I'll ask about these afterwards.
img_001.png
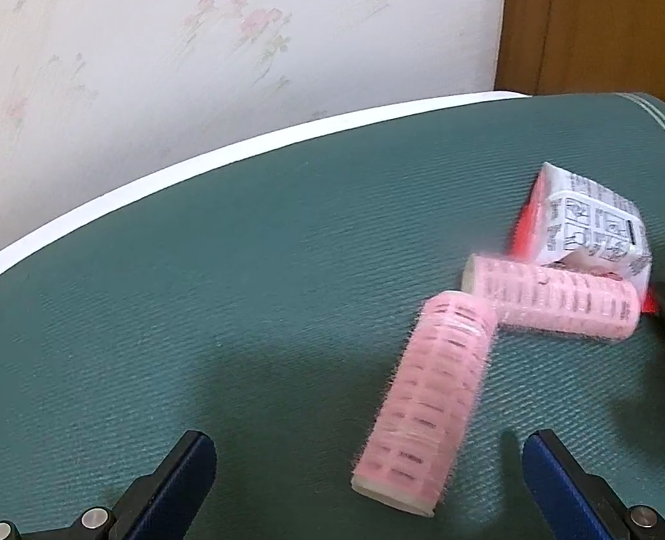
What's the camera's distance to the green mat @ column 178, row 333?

About 6.1in from the camera.

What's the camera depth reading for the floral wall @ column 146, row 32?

It's about 11.5in away.

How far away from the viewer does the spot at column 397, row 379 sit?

Around 4.6in.

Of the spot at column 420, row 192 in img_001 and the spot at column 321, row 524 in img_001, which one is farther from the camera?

The spot at column 420, row 192 in img_001 is the more distant one.

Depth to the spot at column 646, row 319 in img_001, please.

5.4in or so.

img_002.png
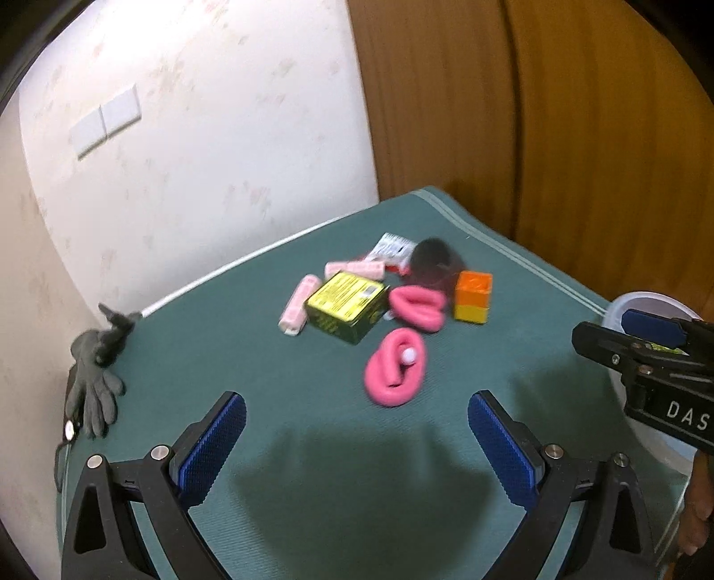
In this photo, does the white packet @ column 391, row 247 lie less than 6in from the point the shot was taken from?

nope

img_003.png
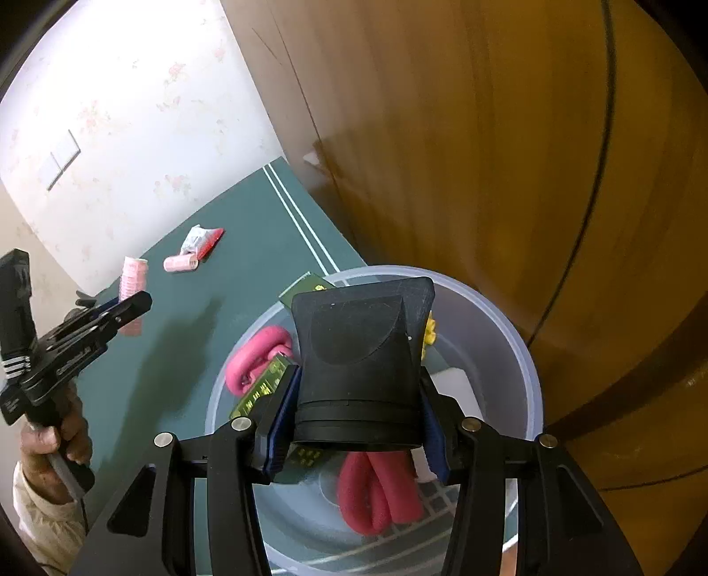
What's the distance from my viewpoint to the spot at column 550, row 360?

Approximately 5.5in.

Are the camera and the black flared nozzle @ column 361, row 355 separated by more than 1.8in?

yep

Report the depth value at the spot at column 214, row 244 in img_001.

Its depth is about 7.2in.

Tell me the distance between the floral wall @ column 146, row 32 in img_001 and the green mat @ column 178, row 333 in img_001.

They're about 12.1in apart.

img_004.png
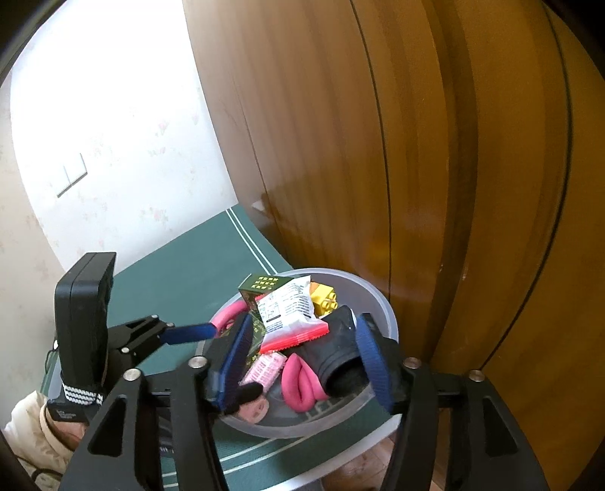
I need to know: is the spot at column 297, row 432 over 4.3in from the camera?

yep

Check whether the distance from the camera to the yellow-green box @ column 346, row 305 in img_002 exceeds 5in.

yep

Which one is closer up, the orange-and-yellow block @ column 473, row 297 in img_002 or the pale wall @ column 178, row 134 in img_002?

Should be the orange-and-yellow block.

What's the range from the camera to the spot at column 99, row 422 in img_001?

About 5.3in from the camera.

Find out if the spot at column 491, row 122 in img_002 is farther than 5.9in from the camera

yep

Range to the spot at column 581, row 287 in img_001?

5.0in, roughly.

